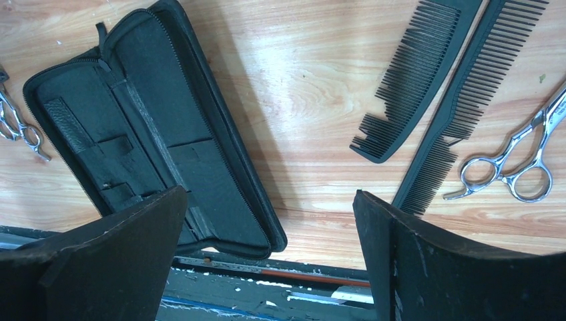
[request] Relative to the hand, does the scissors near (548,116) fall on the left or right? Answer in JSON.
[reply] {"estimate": "right"}
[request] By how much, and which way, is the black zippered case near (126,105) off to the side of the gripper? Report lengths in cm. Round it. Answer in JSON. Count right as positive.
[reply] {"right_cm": -13}
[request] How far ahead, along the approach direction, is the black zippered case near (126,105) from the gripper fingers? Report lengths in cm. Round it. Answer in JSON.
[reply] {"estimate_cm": 12}
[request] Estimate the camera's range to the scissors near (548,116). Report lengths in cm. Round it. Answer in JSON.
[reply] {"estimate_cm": 18}
